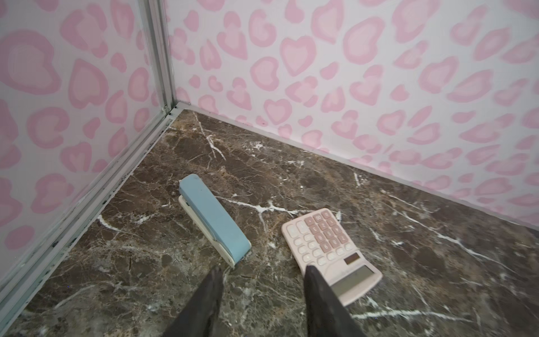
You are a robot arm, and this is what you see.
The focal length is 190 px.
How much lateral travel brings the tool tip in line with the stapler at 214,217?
Left 2.8 inches.
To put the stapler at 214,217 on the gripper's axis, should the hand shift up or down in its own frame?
Down.
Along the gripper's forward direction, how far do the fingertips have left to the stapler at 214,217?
6.6 inches.
